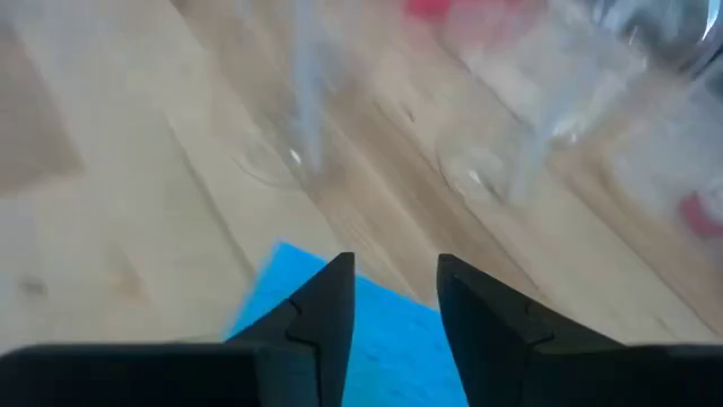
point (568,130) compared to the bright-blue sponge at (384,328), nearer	bright-blue sponge at (384,328)
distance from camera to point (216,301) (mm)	181
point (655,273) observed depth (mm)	238
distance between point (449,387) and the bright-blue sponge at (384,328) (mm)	40
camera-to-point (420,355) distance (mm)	177
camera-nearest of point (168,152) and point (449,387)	point (449,387)
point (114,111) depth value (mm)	200
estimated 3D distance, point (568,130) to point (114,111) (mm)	314
